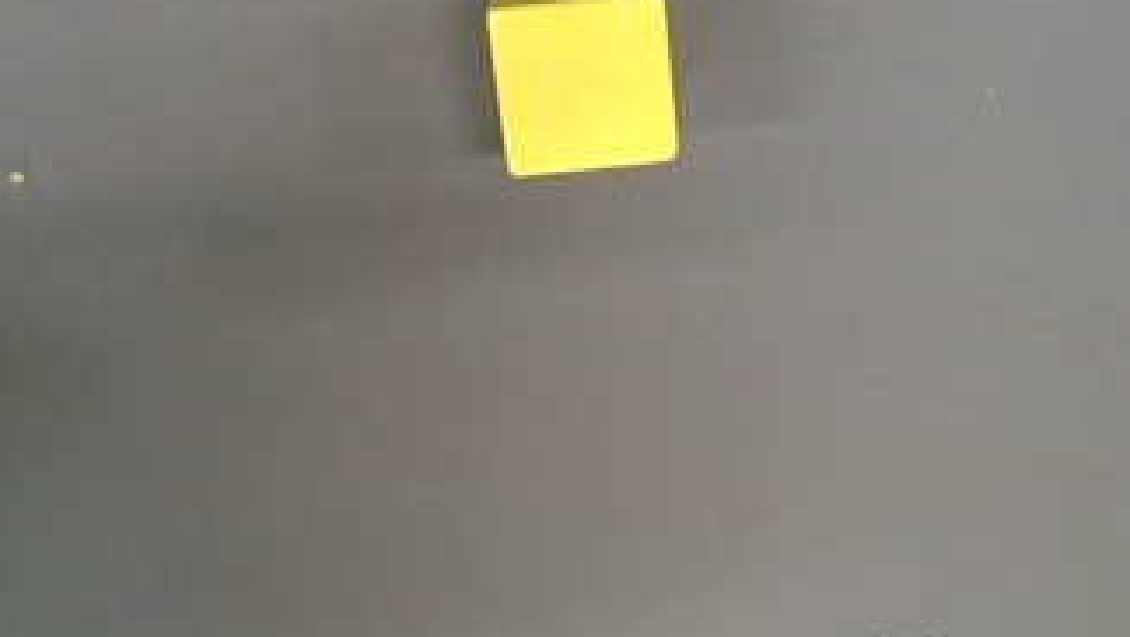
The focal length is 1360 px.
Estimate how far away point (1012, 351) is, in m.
0.453
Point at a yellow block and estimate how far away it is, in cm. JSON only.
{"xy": [582, 75], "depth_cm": 38.3}
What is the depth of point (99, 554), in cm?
49.1
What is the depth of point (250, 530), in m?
0.486
